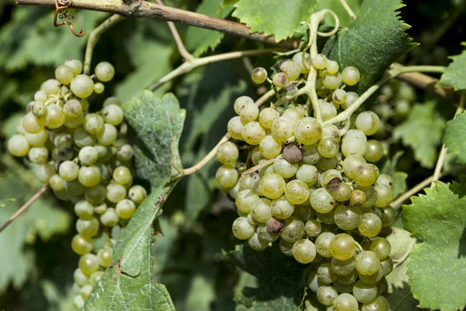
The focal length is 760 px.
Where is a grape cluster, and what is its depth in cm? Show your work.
Pixel: (314, 183)
Edge pixels: (262, 69), (363, 309)
Size in the image = √((363 − 262)² + (309 − 69)²) = 260 px
Physical size ≈ 12.5 cm
Distance from the camera = focal length × physical size / size in the image = 760 × 12.5 / 260 = 36.5 cm
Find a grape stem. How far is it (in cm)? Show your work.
Pixel: (221, 141)
Edge pixels: (187, 175), (272, 89)
Size in the image = √((272 − 187)² + (175 − 89)²) = 121 px
Physical size ≈ 6.5 cm
Distance from the camera = focal length × physical size / size in the image = 760 × 6.5 / 121 = 40.8 cm
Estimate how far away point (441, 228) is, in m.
0.358
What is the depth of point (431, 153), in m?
0.480
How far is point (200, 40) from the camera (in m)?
0.482
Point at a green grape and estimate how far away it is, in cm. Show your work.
Pixel: (347, 217)
Edge pixels: (333, 216), (362, 218)
Size in the image = √((362 − 333)² + (218 − 216)²) = 29 px
Physical size ≈ 1.3 cm
Distance from the camera = focal length × physical size / size in the image = 760 × 1.3 / 29 = 34.1 cm
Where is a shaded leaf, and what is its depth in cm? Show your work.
Pixel: (422, 132)
Edge pixels: (422, 104), (424, 166)
Size in the image = √((424 − 422)² + (166 − 104)²) = 62 px
Physical size ≈ 4.0 cm
Distance from the camera = focal length × physical size / size in the image = 760 × 4.0 / 62 = 49.0 cm
